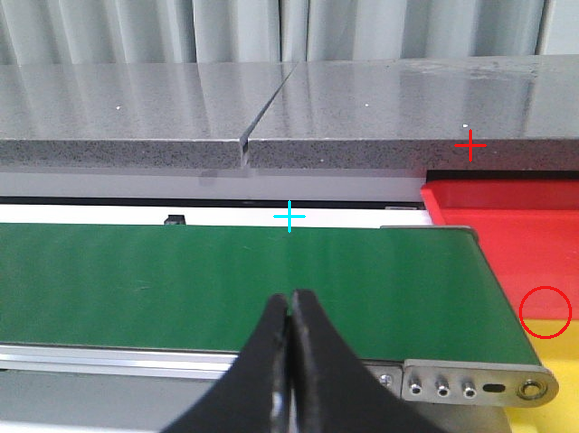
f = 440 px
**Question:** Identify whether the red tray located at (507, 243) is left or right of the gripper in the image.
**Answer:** right

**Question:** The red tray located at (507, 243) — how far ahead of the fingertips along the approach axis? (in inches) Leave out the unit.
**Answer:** 13.3

